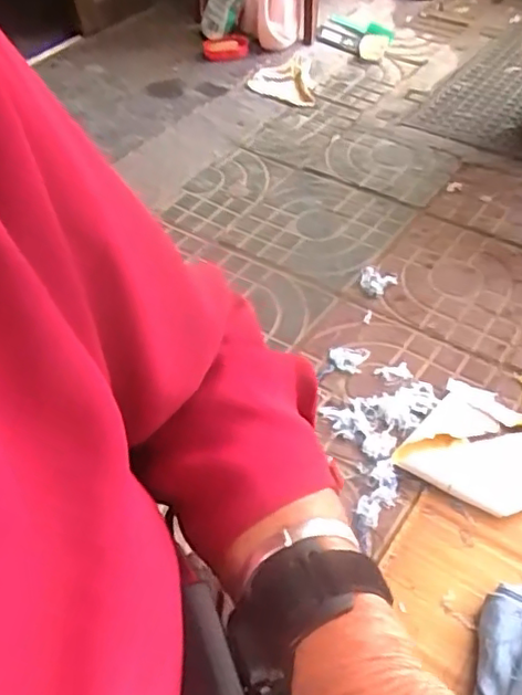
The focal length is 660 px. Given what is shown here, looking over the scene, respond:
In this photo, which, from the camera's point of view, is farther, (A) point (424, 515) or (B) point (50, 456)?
(A) point (424, 515)

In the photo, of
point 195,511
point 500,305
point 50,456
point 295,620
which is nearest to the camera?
point 50,456

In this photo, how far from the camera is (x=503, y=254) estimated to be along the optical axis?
1.24 meters

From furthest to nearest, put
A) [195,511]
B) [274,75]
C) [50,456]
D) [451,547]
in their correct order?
[274,75] → [451,547] → [195,511] → [50,456]

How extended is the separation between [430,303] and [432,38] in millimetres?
1012

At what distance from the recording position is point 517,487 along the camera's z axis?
0.88 m

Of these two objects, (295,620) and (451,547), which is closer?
(295,620)

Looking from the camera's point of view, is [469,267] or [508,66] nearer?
[469,267]

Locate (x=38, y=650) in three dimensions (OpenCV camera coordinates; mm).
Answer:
(-67, 92, 204)

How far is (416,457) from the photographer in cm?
91.3

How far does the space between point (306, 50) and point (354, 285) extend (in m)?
0.74

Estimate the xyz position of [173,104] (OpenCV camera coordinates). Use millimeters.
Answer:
(-202, -567, 1564)

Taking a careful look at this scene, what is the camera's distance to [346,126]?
1559mm

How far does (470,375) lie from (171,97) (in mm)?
982

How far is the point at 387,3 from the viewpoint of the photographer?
6.075 feet

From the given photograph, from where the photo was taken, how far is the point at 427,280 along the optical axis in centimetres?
121.3

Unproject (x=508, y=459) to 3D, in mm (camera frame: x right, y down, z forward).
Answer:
(354, 160, 913)

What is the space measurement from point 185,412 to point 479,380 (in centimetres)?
82.3

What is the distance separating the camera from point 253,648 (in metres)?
0.26

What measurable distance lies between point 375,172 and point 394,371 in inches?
22.14

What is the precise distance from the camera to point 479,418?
3.225 ft

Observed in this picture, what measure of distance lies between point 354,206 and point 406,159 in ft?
0.71

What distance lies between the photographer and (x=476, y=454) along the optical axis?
3.042 feet
